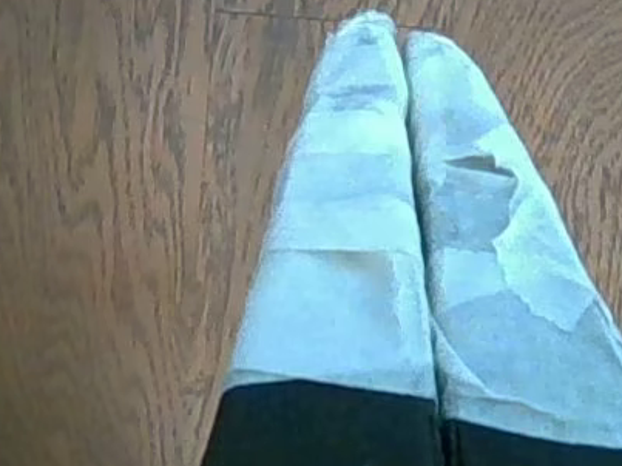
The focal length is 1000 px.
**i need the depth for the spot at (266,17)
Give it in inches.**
The camera is 22.0 inches from the spot at (266,17).

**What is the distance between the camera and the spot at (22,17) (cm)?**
55.6 centimetres or so.

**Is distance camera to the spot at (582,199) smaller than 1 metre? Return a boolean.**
true

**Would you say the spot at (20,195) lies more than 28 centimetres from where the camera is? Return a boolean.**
true

